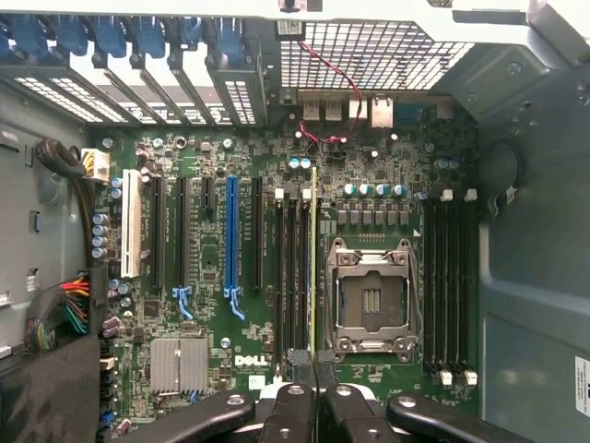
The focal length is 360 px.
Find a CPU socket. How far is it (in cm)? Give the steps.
Location: (370, 318)
Endpoints: (371, 250), (371, 352)
Apparent size = 352 - 250 = 102 px
Actual size ≈ 8.4 cm
Distance = focal length · actual size / apparent size = 360 · 8.4 / 102 = 29.6 cm
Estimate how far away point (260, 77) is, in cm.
21.2
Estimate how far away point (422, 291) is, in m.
0.31
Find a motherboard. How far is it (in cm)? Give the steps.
Location: (253, 246)
Endpoints: (108, 271), (476, 257)
Apparent size = √((476 - 108)² + (271 - 257)²) = 368 px
Actual size ≈ 30.8 cm
Distance = focal length · actual size / apparent size = 360 · 30.8 / 368 = 30.1 cm
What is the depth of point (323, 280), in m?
0.30
